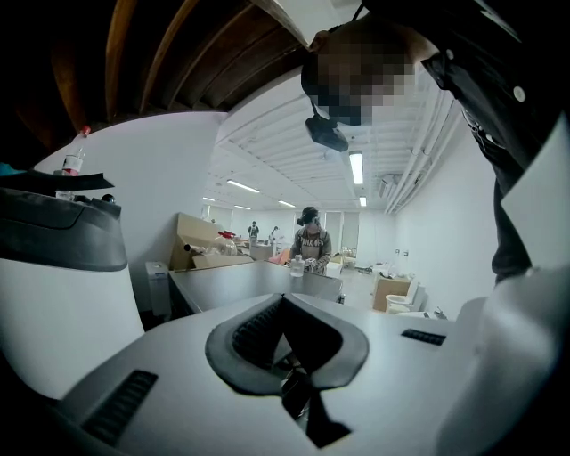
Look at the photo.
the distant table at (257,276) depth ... 0.6 m.
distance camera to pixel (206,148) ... 1.3 m.
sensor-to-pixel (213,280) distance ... 0.5 m.
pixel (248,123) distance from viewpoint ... 1.4 m.
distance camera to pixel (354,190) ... 3.7 m.
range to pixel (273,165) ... 3.0 m.
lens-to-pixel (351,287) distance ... 3.3 m.
